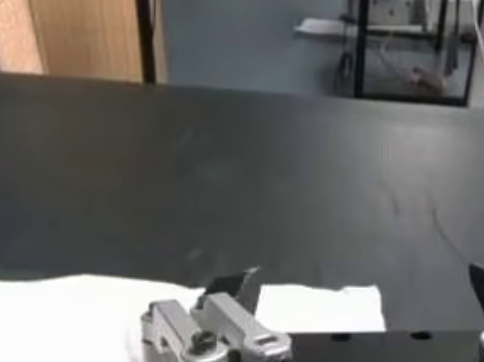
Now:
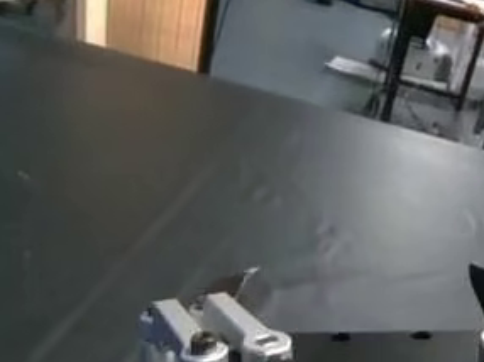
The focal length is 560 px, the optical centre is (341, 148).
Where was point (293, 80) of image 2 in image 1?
[264, 52]
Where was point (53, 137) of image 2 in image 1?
out of view
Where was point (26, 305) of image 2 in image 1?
out of view
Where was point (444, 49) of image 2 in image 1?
out of view
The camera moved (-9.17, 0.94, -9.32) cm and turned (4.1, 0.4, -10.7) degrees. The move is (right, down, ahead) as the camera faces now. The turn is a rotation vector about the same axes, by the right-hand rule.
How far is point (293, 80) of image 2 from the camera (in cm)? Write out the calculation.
Same point in image 1: (264, 52)
Lens distortion: small
With the camera's turn undone = (264, 52) rotated by (-4.1, -0.4, 10.7) degrees = (276, 80)
Disparity in x = 276 - 293 = -17 px
Pixels from centre = 276 - 341 = -65 px
Depth = (focal length * move right - pixels from centre * move ahead) / disparity = (560 * (-9.17) - (-65) * (-9.32)) / (-17) = (-5135.2 - 605.8) / (-17) = -5741 / (-17) = 337.7 cm
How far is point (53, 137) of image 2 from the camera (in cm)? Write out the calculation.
Same point in image 1: out of view, so can't triangulate
Depth: about 46.7 cm
